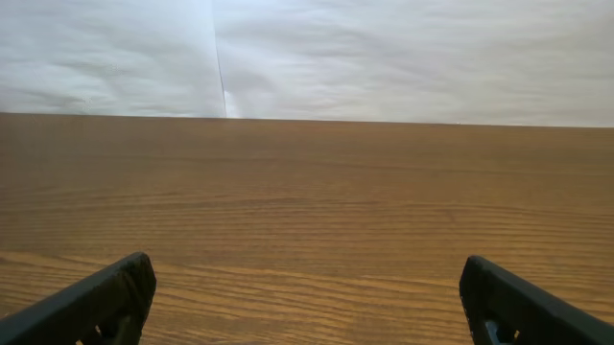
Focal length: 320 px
What is the depth value of the point at (155,226)? Round it. -> 38 cm
Tell me how far into the scene the point at (35,163) sits, measured from the camera. Round it. -> 51 cm
what is distance of the point at (27,275) to the camera
Round it. -> 32 cm
I want to know how far the point at (427,327) is from the camera. Round it. -> 26 cm
Which is at a greater distance from the camera, the point at (423,126) or the point at (43,310)? -> The point at (423,126)
Find the distance between the point at (476,285) and the camera. Round it. -> 9 cm
Estimate, in the real 3D scene, the distance from the point at (27,275) to the point at (476,285). Round it. -> 41 cm
